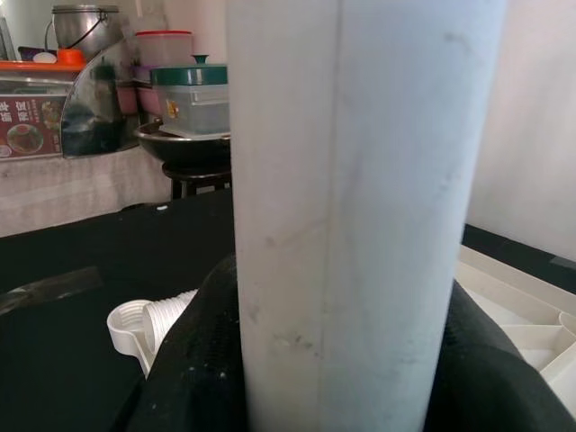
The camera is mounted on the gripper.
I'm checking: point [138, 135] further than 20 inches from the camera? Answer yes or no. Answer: Yes
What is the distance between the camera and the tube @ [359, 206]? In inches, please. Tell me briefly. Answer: Approximately 2.3 inches.
